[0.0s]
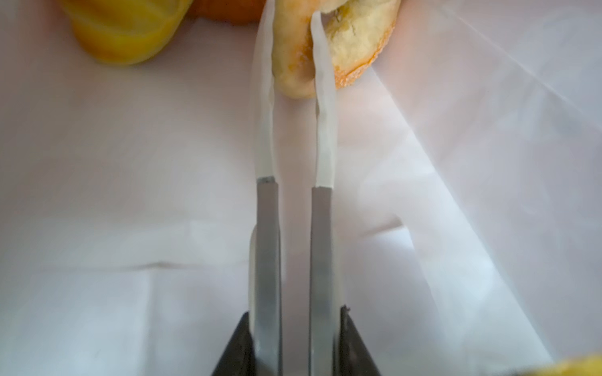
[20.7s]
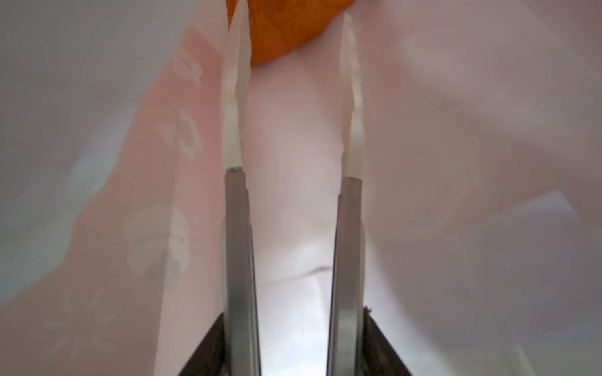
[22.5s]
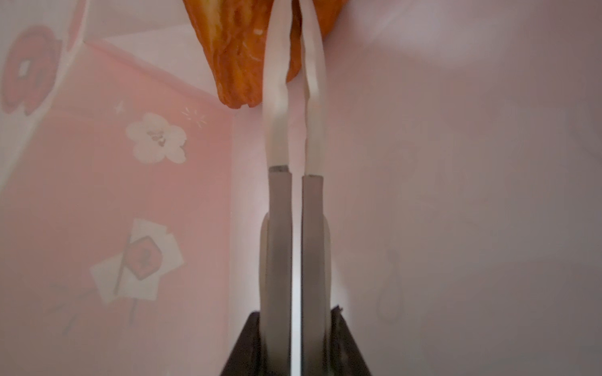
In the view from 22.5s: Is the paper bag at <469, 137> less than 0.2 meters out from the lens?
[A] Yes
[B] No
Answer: A
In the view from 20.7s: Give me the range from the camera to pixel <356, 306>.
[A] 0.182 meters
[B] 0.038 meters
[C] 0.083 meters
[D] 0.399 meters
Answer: C
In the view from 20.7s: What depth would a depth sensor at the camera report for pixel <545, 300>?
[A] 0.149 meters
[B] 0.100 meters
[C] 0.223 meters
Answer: A
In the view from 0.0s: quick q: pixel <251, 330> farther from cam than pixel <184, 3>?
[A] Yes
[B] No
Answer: B
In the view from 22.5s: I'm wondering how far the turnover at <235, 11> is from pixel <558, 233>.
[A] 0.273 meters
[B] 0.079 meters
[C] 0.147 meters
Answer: C
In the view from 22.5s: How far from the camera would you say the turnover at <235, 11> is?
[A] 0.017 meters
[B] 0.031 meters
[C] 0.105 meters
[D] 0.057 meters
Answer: C
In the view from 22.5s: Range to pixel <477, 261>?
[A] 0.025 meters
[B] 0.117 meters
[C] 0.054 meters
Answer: B
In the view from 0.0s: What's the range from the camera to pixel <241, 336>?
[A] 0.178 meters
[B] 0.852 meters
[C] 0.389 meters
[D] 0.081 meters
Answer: D
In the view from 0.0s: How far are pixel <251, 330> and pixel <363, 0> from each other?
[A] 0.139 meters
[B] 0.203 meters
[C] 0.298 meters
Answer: A
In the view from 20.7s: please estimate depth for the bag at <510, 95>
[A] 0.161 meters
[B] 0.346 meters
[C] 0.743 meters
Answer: A
